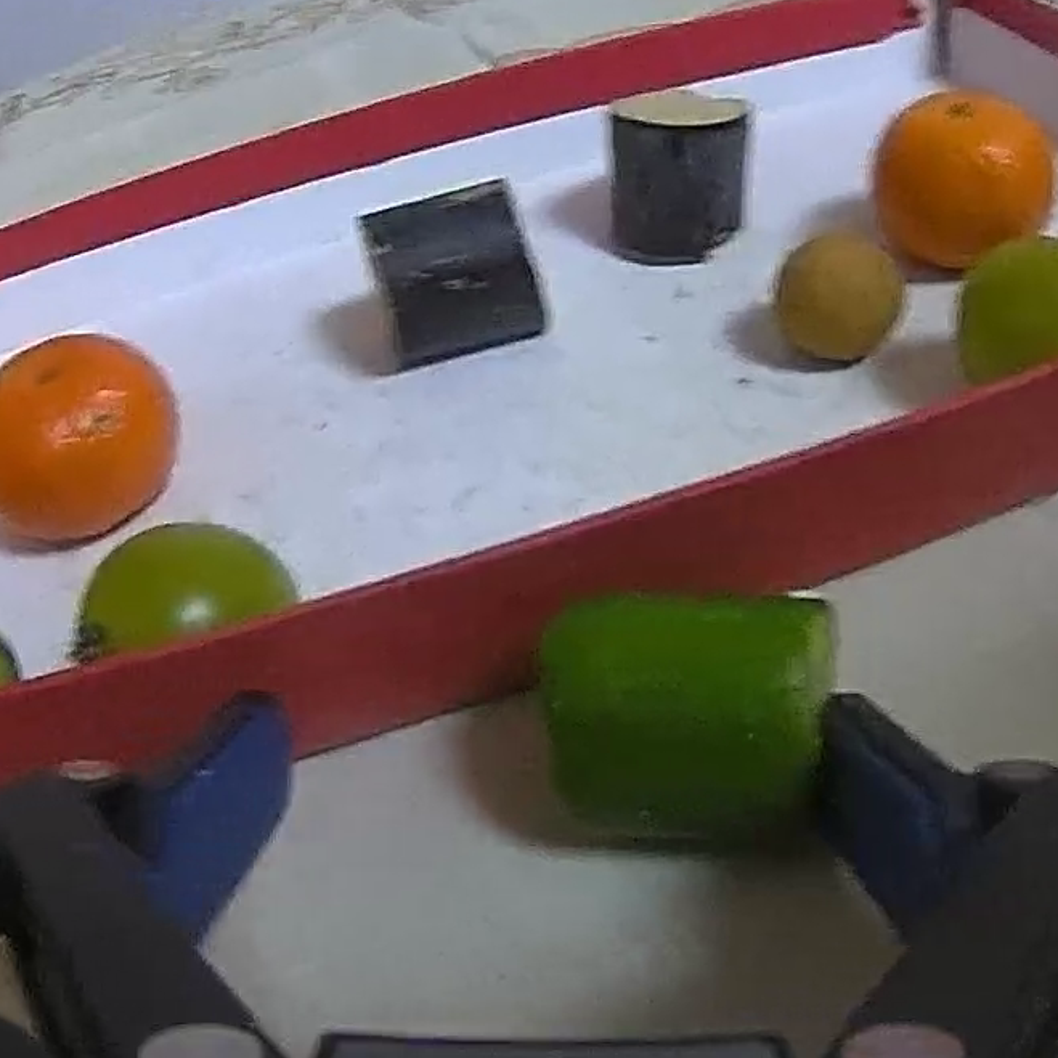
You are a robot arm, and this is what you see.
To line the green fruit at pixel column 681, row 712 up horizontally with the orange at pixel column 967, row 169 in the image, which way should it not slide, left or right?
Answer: Left
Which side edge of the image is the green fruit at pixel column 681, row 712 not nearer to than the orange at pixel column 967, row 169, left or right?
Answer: Right
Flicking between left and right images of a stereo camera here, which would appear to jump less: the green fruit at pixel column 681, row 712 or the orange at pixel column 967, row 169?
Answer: The orange
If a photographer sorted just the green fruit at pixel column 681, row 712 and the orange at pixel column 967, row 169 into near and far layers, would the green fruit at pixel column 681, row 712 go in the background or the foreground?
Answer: The foreground
